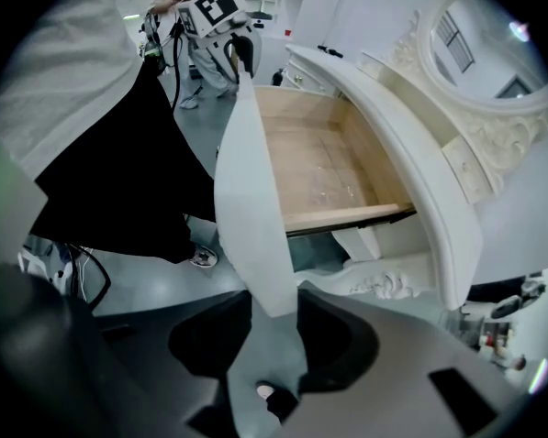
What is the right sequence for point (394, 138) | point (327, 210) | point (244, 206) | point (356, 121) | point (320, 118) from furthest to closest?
point (320, 118), point (356, 121), point (327, 210), point (394, 138), point (244, 206)

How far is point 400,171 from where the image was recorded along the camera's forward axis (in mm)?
143

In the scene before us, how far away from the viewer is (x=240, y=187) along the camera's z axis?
8.8cm

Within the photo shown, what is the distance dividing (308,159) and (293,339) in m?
0.88

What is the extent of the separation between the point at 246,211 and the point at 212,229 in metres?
0.81

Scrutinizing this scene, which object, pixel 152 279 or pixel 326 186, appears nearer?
pixel 326 186

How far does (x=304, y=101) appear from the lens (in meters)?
0.27

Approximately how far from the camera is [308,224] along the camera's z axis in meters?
0.14

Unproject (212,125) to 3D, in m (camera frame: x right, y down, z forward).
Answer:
(-0.568, -0.860, 1.080)

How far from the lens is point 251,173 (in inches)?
3.60

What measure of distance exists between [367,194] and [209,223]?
823mm

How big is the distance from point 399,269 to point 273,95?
0.42 m

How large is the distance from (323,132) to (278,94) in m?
0.14

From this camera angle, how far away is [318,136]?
0.985ft

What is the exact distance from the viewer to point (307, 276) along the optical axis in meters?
0.60

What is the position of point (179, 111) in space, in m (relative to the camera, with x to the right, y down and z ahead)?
(-1.043, -1.192, 1.127)

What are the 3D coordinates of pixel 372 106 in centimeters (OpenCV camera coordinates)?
(16.5, -19.1, 16.5)

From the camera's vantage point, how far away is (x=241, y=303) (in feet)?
0.26

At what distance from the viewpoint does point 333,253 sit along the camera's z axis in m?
0.84

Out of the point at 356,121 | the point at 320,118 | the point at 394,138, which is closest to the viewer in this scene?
the point at 394,138

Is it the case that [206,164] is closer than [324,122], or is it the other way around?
[324,122]

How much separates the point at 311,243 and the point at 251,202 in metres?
0.82

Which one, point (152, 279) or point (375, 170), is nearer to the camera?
point (375, 170)
